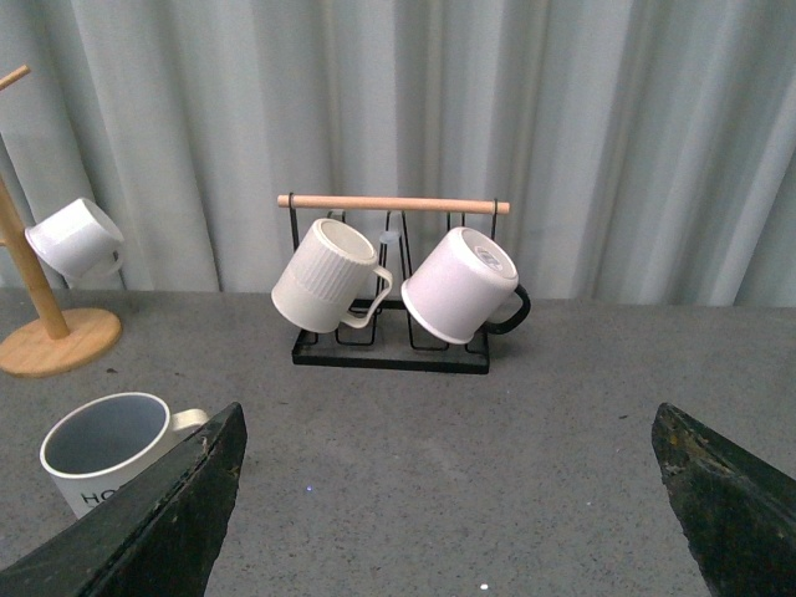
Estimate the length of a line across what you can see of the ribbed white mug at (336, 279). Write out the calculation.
True size ≈ 11.6 cm
Opposite edges: (307, 330), (363, 236)
Apparent size = √((363 − 307)² + (330 − 236)²) = 109 px
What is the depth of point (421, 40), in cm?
57.0
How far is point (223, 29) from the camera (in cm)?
54.1
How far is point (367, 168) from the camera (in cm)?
63.4
